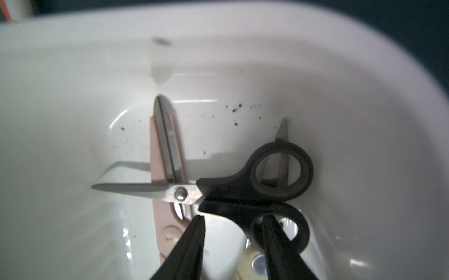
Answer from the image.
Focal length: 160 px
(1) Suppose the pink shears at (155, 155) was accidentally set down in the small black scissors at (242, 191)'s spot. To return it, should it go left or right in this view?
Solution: Left.
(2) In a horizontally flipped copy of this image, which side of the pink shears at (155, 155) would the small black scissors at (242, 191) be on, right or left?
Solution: Left.
